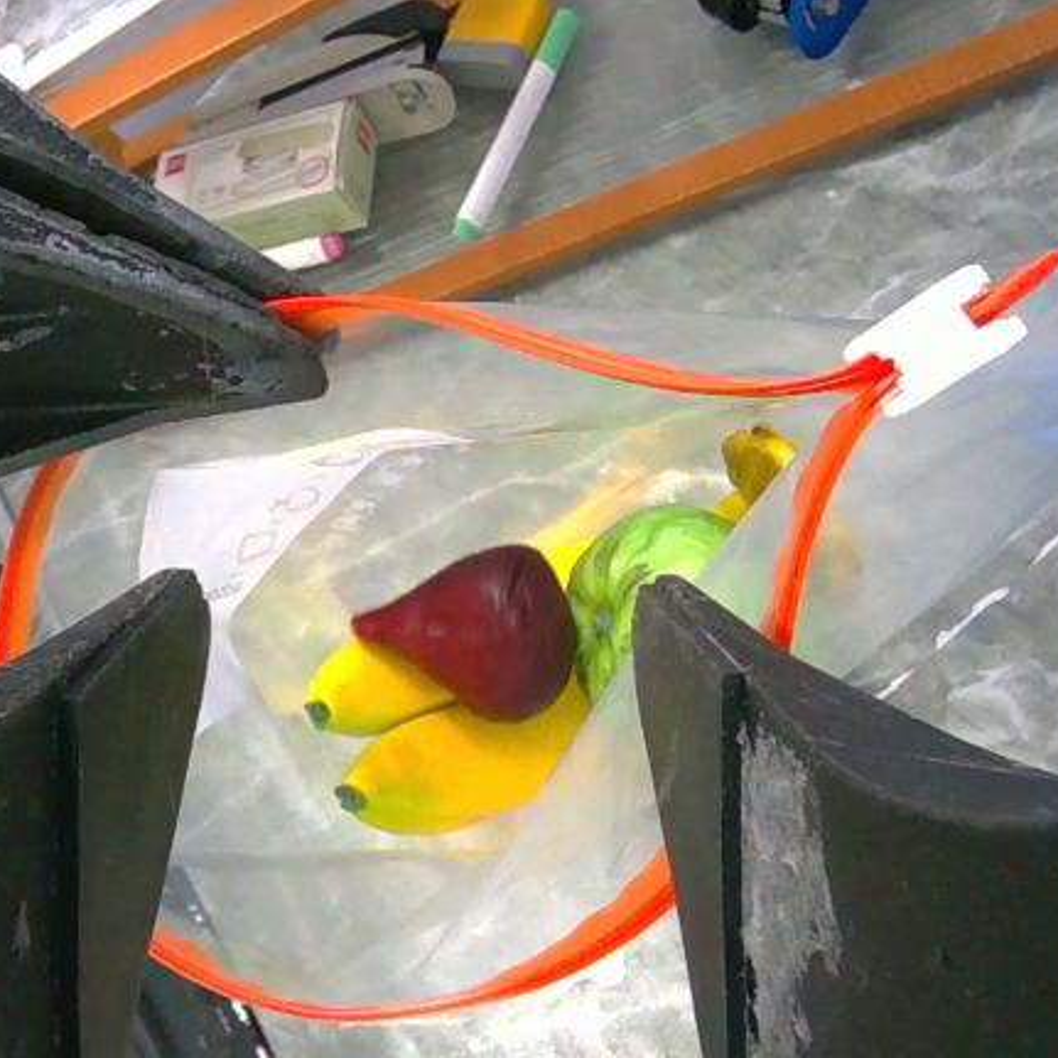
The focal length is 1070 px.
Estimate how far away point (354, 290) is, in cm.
52.8
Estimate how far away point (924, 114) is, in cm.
42.9
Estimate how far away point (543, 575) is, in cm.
30.3
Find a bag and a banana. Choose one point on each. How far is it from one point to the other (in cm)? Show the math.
Bag: pixel (312, 934), depth ≈ 42.1 cm
Banana: pixel (457, 764), depth ≈ 30.3 cm
Gap across the image ≈ 11.6 cm
Depth gap = 42.1 - 30.3 = 11.8 cm
Straight-line distance = √(gap across the image² + depth gap²) = √(11.6² + 11.8²) = 16.5 cm
